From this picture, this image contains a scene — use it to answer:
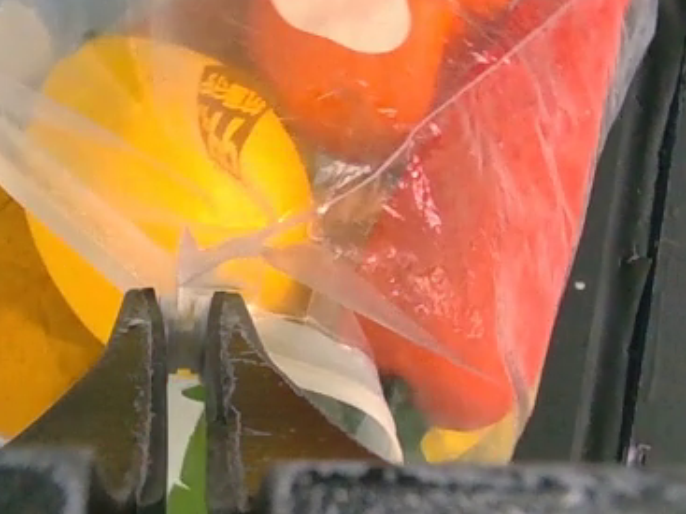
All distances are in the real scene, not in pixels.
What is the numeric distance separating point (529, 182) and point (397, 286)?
0.146 feet

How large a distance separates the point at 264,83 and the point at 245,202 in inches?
1.08

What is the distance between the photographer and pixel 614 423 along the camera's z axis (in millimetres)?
348

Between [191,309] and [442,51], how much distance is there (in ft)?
0.275

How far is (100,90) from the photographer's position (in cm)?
15.8

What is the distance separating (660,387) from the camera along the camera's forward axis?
1.158 ft

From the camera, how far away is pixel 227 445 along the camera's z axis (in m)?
0.079

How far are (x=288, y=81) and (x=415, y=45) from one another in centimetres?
2.9

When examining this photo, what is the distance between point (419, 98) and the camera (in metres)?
0.171

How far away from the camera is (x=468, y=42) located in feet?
0.592

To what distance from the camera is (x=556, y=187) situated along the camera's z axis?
189mm

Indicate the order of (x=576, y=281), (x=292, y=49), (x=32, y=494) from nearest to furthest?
(x=32, y=494) → (x=292, y=49) → (x=576, y=281)

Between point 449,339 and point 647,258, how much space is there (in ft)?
0.733

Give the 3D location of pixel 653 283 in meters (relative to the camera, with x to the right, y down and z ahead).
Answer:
(0.125, 0.010, 0.358)

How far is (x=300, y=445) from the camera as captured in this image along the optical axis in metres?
0.082

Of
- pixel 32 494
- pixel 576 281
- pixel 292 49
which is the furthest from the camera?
pixel 576 281

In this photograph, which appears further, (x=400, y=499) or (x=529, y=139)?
(x=529, y=139)

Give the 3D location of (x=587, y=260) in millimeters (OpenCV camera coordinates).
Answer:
(99, 1, 356)

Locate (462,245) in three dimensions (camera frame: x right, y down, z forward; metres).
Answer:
(0.023, -0.003, 0.169)

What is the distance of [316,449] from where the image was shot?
0.082 metres

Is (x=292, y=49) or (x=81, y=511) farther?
(x=292, y=49)
